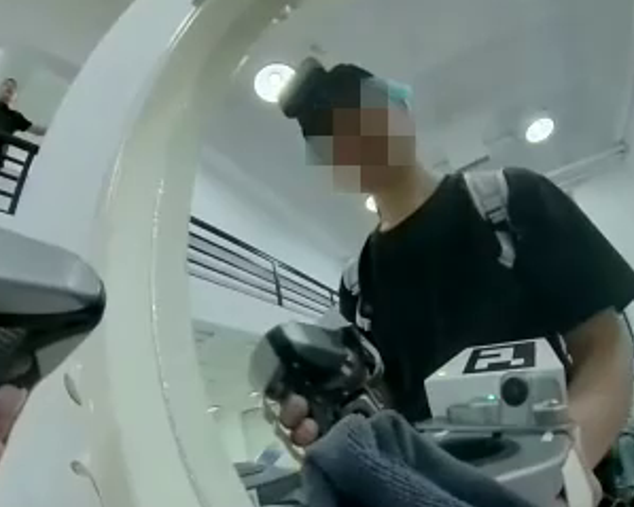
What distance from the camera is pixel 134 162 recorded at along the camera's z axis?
0.808 ft

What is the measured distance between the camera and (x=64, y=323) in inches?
4.05

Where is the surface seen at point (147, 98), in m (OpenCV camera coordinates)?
(-0.142, -0.139, 0.262)

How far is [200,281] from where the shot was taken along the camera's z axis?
10.956 feet

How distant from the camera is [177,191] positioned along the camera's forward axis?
0.267 metres

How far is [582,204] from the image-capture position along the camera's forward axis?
492.2 centimetres

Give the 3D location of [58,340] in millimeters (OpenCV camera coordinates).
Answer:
(-103, 28, 104)

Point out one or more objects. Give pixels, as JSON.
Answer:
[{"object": "cloth", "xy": [376, 471]}]

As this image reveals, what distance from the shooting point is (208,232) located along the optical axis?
3.904 meters

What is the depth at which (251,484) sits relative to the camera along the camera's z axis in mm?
595

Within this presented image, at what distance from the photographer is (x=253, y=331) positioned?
3.557 metres
